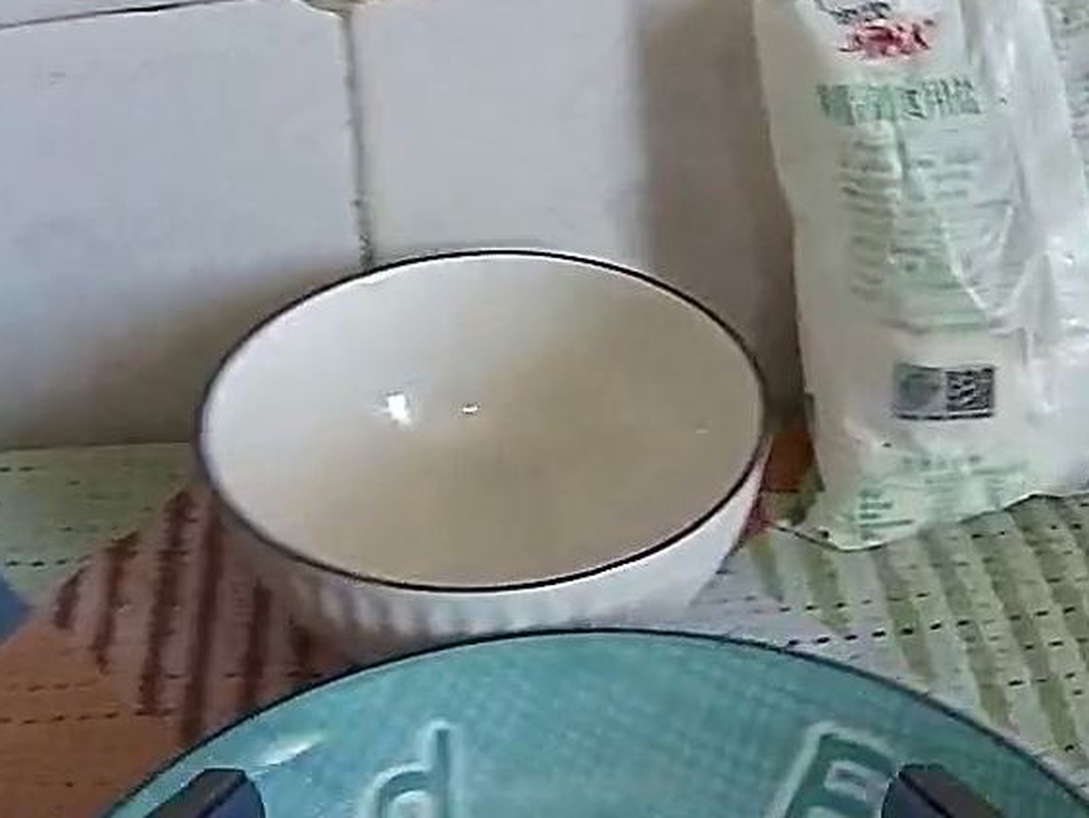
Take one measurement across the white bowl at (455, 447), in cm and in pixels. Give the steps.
Physical size ≈ 11.9 cm
Edge pixels: (206, 481), (765, 407)
Size in the image = √((765 - 206)² + (481 - 407)²) = 564 px
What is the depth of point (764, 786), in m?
0.256
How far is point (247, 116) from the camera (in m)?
0.335
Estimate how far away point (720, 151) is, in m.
0.349
